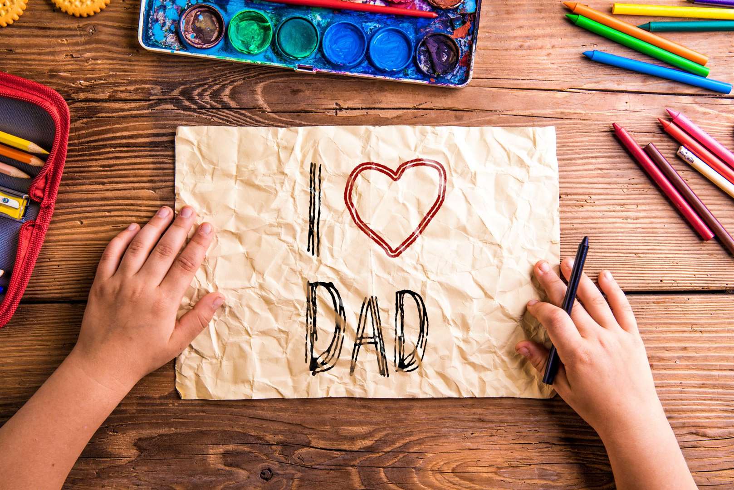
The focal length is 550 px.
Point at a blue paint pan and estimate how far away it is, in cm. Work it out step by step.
Position in the image: (390, 49)
Edge pixels: (376, 67), (404, 31)
Span in pixels = √((404 − 376)² + (67 − 31)²) = 46 px
Physical span ≈ 3.5 cm
Distance = focal length × physical span ÷ span in pixels = 550 × 3.5 ÷ 46 = 41.8 cm
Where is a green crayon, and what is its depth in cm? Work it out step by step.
Position in the image: (638, 45)
Edge pixels: (566, 14), (707, 73)
Span in pixels = √((707 − 566)² + (73 − 14)²) = 153 px
Physical span ≈ 12.0 cm
Distance = focal length × physical span ÷ span in pixels = 550 × 12.0 ÷ 153 = 43.1 cm
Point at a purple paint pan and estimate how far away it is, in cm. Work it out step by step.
Position in the image: (437, 54)
Edge pixels: (415, 63), (458, 46)
Span in pixels = √((458 − 415)² + (63 − 46)²) = 46 px
Physical span ≈ 3.6 cm
Distance = focal length × physical span ÷ span in pixels = 550 × 3.6 ÷ 46 = 43.0 cm
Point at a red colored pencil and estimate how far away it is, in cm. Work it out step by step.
Position in the image: (663, 183)
Edge pixels: (613, 124), (710, 239)
Span in pixels = √((710 − 613)² + (239 − 124)²) = 150 px
Physical span ≈ 11.7 cm
Distance = focal length × physical span ÷ span in pixels = 550 × 11.7 ÷ 150 = 42.9 cm
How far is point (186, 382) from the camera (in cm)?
41.3
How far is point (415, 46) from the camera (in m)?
0.43
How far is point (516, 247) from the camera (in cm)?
42.6
